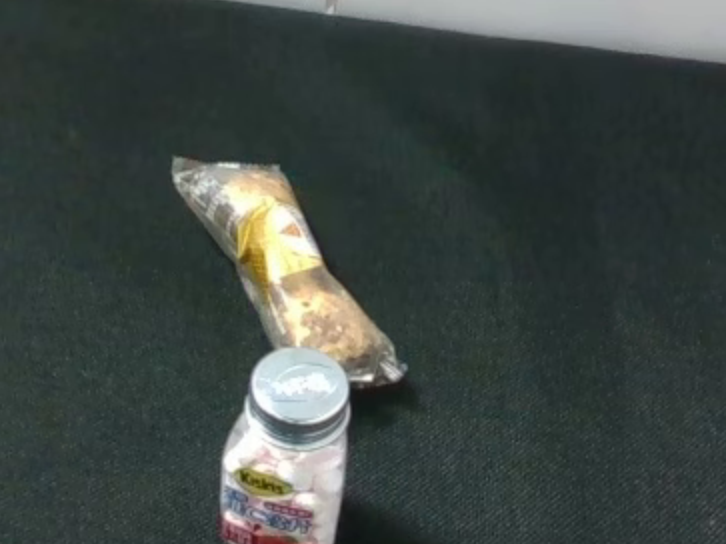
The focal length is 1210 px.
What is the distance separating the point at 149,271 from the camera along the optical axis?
520 mm

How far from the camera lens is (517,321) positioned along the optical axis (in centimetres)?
52.3

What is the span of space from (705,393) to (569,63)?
228 mm

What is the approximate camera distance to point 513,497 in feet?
1.495

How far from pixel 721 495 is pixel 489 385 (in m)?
0.098

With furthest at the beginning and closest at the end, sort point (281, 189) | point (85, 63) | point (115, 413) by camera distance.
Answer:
1. point (85, 63)
2. point (281, 189)
3. point (115, 413)

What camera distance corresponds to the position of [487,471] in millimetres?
463

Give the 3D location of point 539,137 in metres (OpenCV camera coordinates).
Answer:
(0.088, -0.067, 0.614)

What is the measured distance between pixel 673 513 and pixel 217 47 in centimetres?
33.6

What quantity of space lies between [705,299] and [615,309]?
0.143ft

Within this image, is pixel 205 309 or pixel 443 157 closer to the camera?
pixel 205 309

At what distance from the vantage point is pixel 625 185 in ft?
1.953

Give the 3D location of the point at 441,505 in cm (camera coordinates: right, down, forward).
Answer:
(2.9, 8.6, 44.9)

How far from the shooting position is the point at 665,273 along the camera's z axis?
55.4 cm

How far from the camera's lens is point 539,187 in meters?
0.587

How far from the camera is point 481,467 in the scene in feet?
1.523

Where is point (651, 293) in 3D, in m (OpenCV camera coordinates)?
(0.128, 0.009, 0.545)

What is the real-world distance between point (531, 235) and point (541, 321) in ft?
0.180

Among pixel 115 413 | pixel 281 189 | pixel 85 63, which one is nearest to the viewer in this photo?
pixel 115 413

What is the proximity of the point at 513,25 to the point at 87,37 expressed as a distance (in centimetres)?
22.8

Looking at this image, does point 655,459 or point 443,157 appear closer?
point 655,459

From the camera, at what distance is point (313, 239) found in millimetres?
531

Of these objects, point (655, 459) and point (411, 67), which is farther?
point (411, 67)
